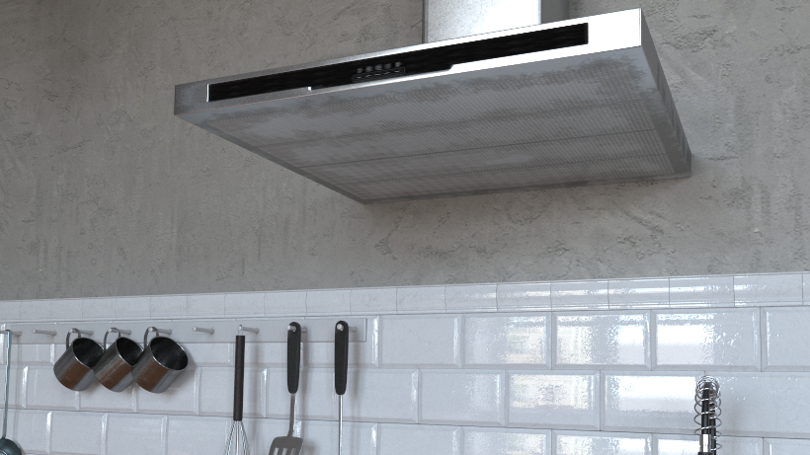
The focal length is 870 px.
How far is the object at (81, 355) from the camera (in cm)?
223.6
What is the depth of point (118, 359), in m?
2.124
